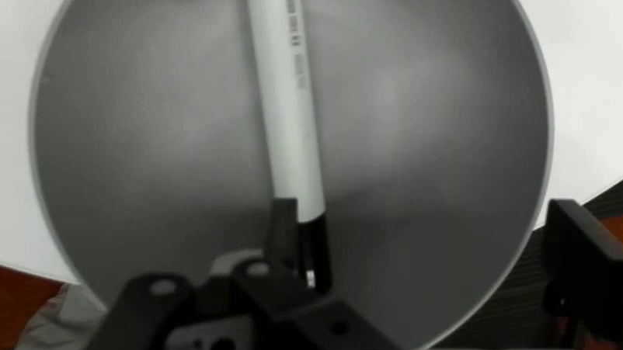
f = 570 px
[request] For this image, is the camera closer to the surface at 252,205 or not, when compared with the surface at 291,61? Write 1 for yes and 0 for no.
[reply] 0
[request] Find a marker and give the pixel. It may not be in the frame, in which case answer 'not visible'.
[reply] 287,83
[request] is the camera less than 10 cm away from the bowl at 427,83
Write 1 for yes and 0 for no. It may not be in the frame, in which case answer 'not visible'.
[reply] 0.
